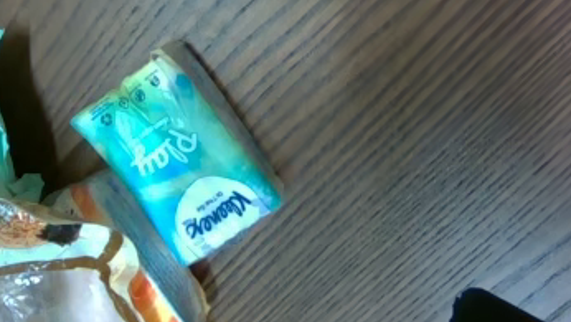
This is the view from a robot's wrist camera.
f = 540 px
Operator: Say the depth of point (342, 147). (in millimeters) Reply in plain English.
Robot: It's roughly 222 mm from the lens.
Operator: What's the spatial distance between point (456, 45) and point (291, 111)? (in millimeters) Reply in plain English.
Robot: Best guess: 66 mm.
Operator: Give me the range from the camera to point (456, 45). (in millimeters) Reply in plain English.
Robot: About 211 mm from the camera.
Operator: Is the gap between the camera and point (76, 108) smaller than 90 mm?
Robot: No.
